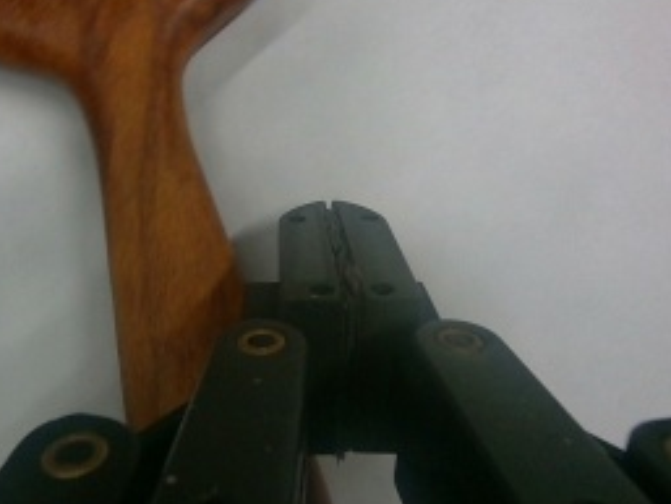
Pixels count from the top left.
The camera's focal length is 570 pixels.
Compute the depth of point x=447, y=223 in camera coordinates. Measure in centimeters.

Looks like 12 cm.

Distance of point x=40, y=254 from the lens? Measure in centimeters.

The depth is 11 cm.

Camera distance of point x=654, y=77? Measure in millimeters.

Roughly 131 mm from the viewpoint.

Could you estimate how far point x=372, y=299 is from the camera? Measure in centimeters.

About 8 cm from the camera.

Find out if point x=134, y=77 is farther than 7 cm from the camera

yes

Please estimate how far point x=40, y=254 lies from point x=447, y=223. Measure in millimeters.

Straight line: 82 mm.

